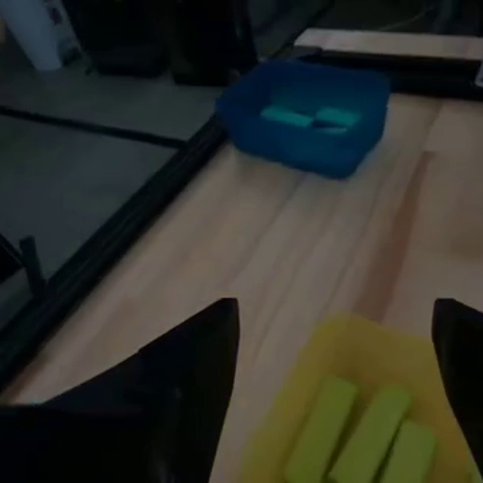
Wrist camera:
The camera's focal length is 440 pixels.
which direction does the yellow bin at (356, 350) need to go to line up with the gripper, right or left as seen in the picture?
=> left
Which direction in the image, down or up, should the yellow bin at (356, 350) be moved toward the yellow-green block at (311, 455)?
=> down
Moving 7 inches along the pointing direction, do the gripper's fingertips undershoot the yellow-green block at (311, 455)? Return a boolean.
=> false
